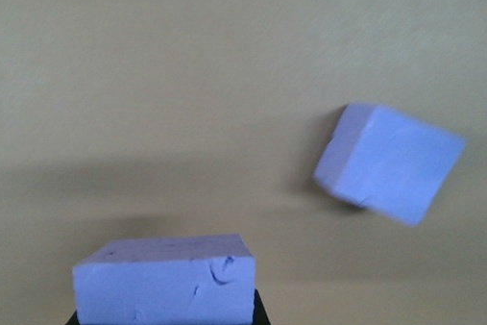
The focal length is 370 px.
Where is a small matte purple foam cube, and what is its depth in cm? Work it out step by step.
Position in the image: (164, 305)
Endpoints: (78, 315), (252, 315)
Span in the image = 252 - 78 = 174 px
True span ≈ 5.9 cm
Distance = focal length × true span / span in the image = 370 × 5.9 / 174 = 12.5 cm
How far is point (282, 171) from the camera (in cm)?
29.3
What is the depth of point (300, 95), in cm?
28.2
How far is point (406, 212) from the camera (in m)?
0.228
